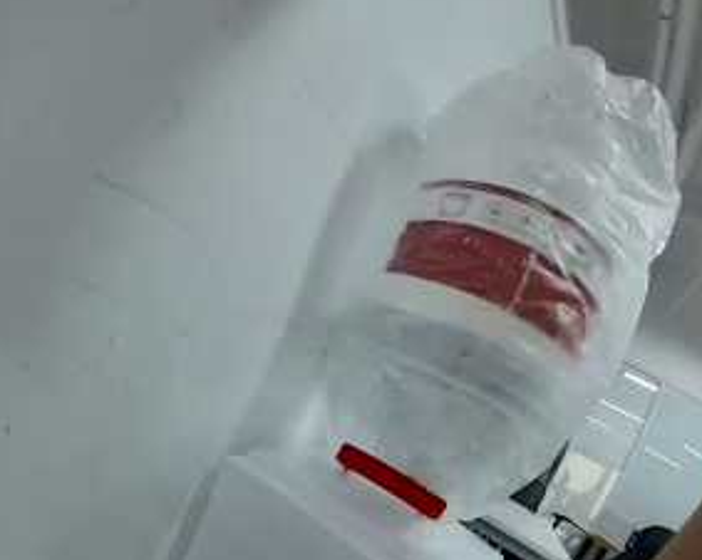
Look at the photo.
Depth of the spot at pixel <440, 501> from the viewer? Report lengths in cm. about 28.3 cm
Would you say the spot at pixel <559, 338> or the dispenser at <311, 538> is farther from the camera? the spot at pixel <559, 338>
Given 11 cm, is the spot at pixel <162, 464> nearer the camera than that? no
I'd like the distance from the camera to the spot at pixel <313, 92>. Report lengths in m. about 0.335 m
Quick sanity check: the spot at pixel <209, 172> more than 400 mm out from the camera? no
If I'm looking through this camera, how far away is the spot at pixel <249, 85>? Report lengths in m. about 0.276 m
